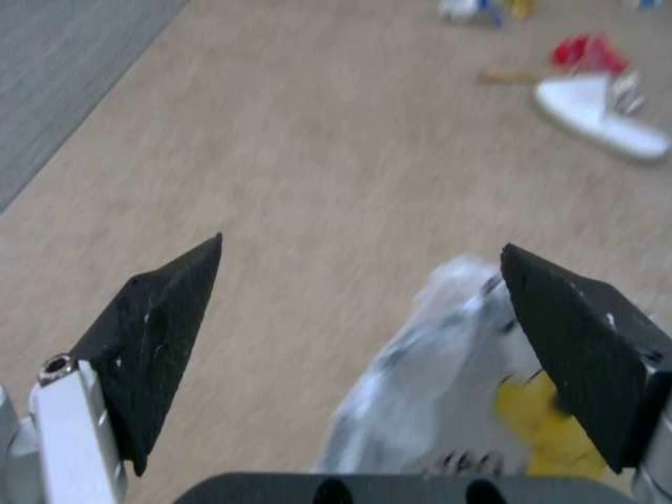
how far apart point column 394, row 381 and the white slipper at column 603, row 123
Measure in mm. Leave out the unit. 791
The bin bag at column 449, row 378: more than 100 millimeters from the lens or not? Yes.
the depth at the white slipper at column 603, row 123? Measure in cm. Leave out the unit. 71.0
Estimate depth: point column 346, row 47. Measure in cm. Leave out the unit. 92.5
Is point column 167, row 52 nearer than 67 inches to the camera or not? Yes.
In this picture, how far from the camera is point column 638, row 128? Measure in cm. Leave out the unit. 69.9
